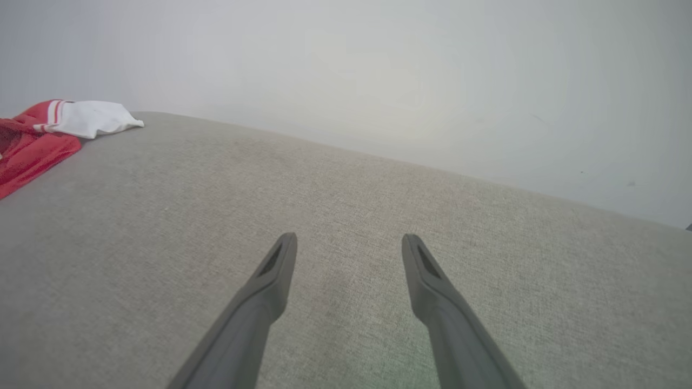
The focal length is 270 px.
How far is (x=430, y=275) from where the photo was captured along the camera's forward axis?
0.283 feet

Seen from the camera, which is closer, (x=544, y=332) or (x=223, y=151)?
(x=544, y=332)

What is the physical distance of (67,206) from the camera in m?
0.241

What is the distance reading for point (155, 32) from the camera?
55.0 cm

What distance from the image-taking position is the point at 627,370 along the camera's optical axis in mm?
129

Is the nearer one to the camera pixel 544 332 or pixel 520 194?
pixel 544 332

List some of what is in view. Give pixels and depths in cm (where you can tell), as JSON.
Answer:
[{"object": "pale wall", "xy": [378, 81], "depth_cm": 42.1}, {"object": "garment", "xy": [33, 146]}]

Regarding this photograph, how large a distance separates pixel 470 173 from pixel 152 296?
45.0 cm

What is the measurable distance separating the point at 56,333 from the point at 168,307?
0.068 metres

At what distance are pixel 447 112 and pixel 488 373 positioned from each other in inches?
16.26

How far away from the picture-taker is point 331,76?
1.467ft

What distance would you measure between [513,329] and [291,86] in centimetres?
49.8

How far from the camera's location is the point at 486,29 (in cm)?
32.5

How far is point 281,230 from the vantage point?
20.7 cm

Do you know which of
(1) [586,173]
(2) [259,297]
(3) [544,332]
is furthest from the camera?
(1) [586,173]

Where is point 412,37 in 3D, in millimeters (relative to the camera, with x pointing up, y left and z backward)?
(246, -92, -364)

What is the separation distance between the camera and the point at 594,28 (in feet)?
0.921

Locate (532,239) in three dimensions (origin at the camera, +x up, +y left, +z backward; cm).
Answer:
(-1.9, -14.3, -20.1)
